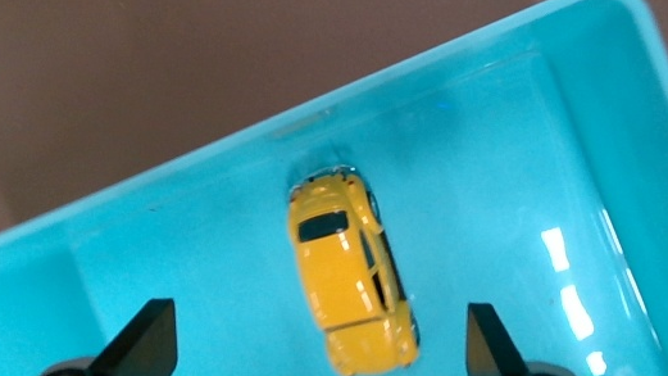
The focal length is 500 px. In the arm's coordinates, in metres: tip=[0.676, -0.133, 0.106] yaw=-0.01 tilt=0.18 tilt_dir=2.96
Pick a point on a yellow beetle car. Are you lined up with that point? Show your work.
Yellow beetle car: at (353, 288)
Spot straight below the gripper: (362, 243)
Gap right in the image ≈ -0.005 m
Gap up in the image ≈ -0.022 m
Image right, in the arm's axes = (cos(yaw), sin(yaw)) = (cos(-0.01), sin(-0.01)) = (1.000, -0.010)
Image up, in the arm's axes = (-sin(yaw), cos(yaw)) = (0.010, 1.000)
Move = gap right × image right + gap up × image up = -0.005 × (1.000, -0.010) + (-0.022) × (0.010, 1.000) = (-0.005, -0.022) m
New position = tip + move = (0.676, -0.133) + (-0.005, -0.022) = (0.671, -0.155) m
Length of the move = √((-0.005)² + (-0.022)²) = 0.023 m
Lined up (within 0.02 m)? 0.023 ≥ 0.02, so no
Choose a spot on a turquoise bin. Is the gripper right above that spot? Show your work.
Turquoise bin: at (530, 153)
Spot straight below the gripper: (362, 243)
Gap right in the image ≈ 0.082 m
Gap up in the image ≈ 0.040 m
Image right, in the arm's axes = (cos(yaw), sin(yaw)) = (cos(-0.01), sin(-0.01)) = (1.000, -0.010)
Image up, in the arm's axes = (-sin(yaw), cos(yaw)) = (0.010, 1.000)
Move = gap right × image right + gap up × image up = 0.082 × (1.000, -0.010) + 0.040 × (0.010, 1.000) = (0.082, 0.039) m
New position = tip + move = (0.676, -0.133) + (0.082, 0.039) = (0.758, -0.094) m
Length of the move = √(0.082² + 0.039²) = 0.091 m
Lined up (within 0.02 m)? 0.091 ≥ 0.02, so no
